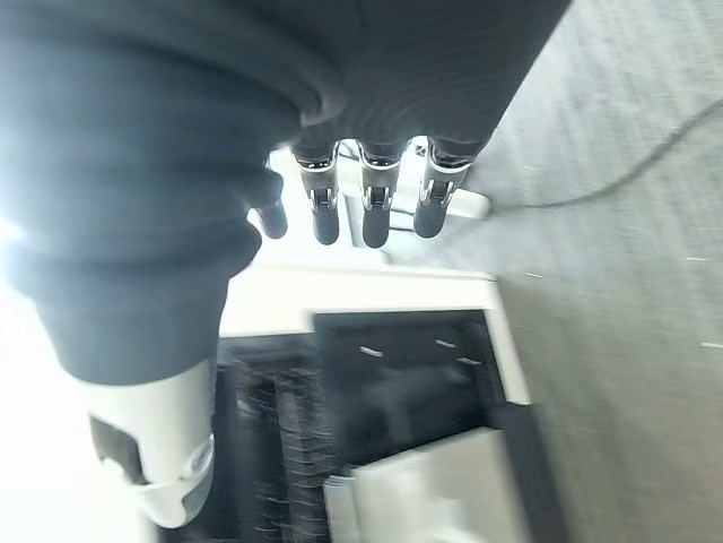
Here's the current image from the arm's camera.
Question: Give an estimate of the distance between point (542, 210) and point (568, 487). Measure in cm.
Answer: 52.0

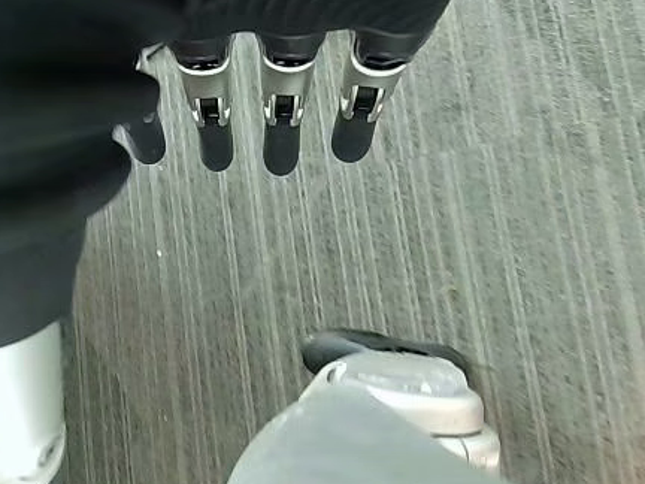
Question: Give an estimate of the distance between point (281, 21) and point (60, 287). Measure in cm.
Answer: 5.8

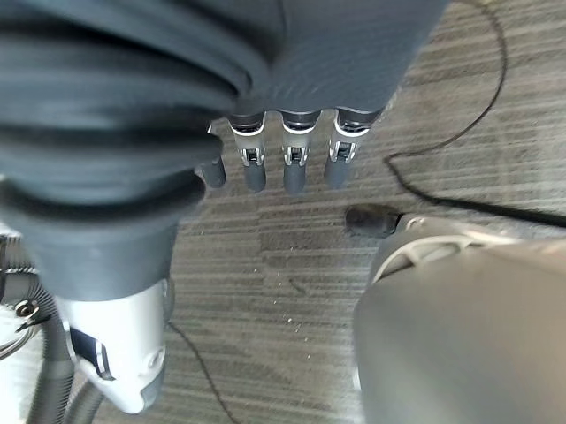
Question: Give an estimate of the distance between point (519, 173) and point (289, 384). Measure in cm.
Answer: 64.5

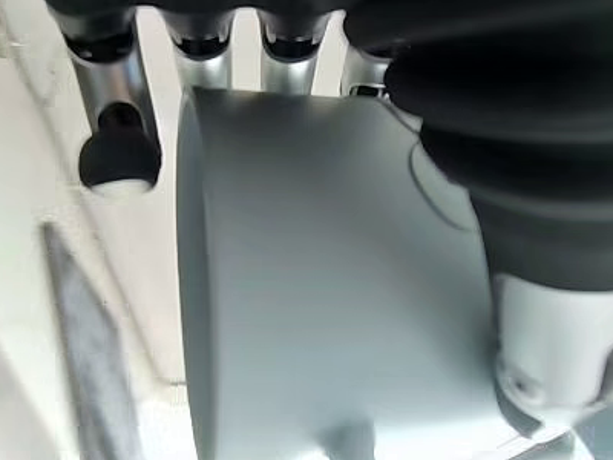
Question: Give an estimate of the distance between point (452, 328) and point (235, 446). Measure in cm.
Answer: 4.7

